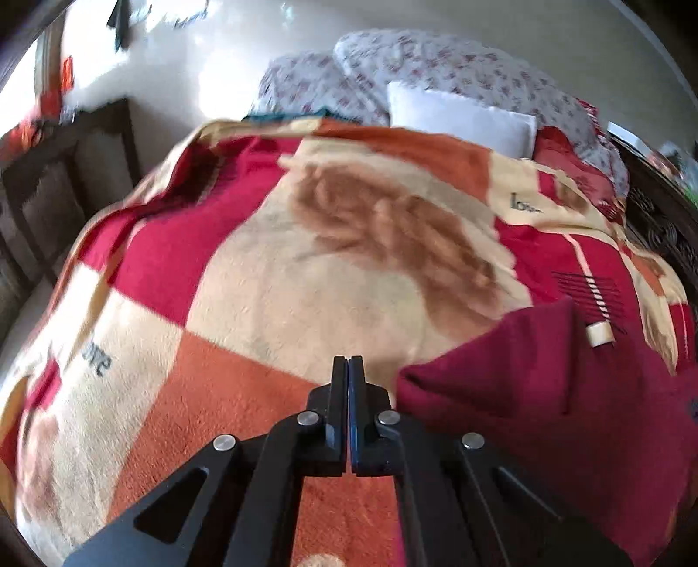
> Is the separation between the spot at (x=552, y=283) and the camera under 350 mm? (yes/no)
yes
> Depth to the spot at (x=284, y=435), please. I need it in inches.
2.7 in
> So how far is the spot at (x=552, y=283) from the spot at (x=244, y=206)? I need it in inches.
12.5 in
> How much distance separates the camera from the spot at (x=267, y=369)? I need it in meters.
0.139 m
